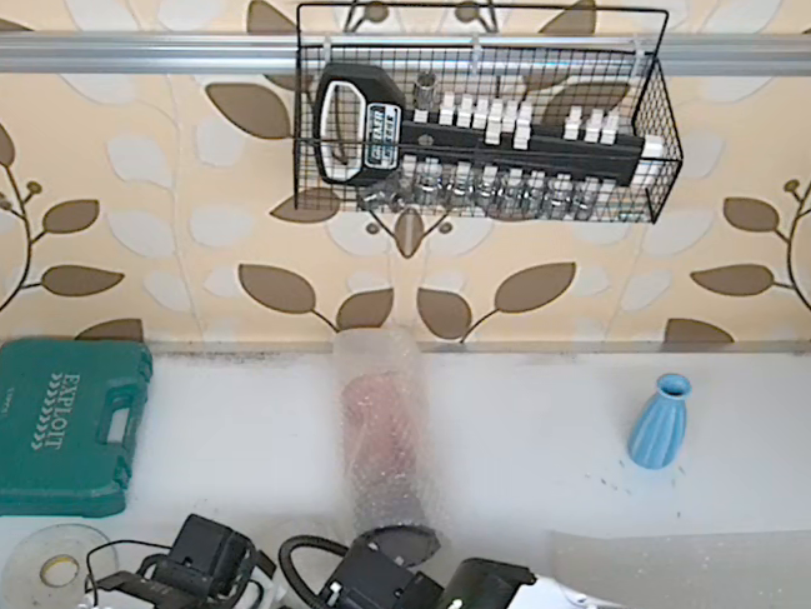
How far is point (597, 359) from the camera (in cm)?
123.1
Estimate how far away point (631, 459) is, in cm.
110.2
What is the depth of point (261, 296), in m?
1.208
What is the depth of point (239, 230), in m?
1.115
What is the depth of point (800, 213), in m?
1.098
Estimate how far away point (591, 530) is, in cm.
107.2
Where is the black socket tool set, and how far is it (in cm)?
(460, 150), 86.2 cm
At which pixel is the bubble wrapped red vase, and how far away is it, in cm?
(384, 385), 105.9 cm
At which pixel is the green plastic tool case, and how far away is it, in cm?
(54, 427), 108.3 cm
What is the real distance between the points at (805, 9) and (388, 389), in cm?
56.7
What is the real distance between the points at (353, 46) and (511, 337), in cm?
47.5
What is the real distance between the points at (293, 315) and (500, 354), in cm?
28.1
